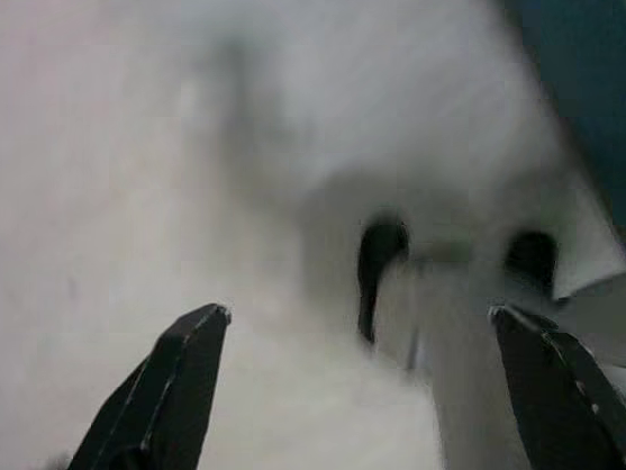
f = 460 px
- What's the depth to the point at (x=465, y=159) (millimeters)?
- Estimated at 580 mm.
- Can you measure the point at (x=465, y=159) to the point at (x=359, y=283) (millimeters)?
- Around 210 mm.
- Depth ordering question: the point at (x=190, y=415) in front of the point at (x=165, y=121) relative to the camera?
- yes
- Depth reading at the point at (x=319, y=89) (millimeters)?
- It's about 558 mm away.
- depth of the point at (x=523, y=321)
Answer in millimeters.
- It's roughly 100 mm from the lens.
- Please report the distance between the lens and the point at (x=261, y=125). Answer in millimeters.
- 564 mm or so.
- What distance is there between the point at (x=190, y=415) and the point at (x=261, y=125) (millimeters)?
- ~510 mm
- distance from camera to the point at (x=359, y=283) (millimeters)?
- It's 579 mm away.
